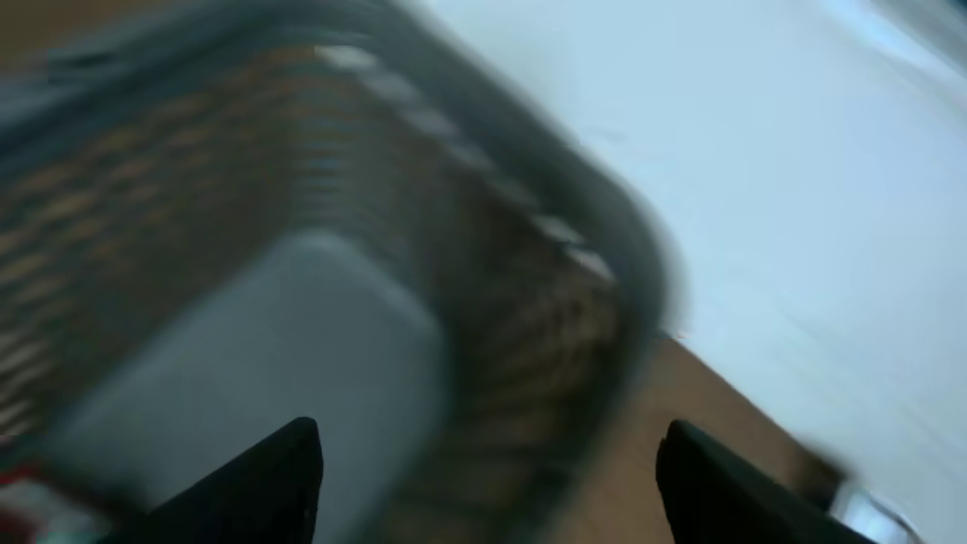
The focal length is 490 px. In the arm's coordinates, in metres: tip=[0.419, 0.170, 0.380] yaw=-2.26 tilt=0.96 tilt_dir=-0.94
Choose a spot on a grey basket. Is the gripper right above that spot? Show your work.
Grey basket: at (499, 227)
Spot straight below the gripper: (338, 495)
Gap right in the picture ≈ 0.072 m
Gap up in the picture ≈ 0.168 m
Picture right, in the arm's axes = (cos(yaw), sin(yaw)) = (cos(-2.26), sin(-2.26)) = (-0.636, -0.772)
Picture up, in the arm's axes = (-sin(yaw), cos(yaw)) = (0.772, -0.636)
Move = gap right × picture right + gap up × picture up = 0.072 × (-0.636, -0.772) + 0.168 × (0.772, -0.636) = (0.084, -0.162) m
Target = tip + move = (0.419, 0.170) + (0.084, -0.162) = (0.503, 0.008) m
Distance to move = √(0.084² + (-0.162)²) = 0.182 m
Lined up (within 0.02 m)? 0.182 ≥ 0.02, so no
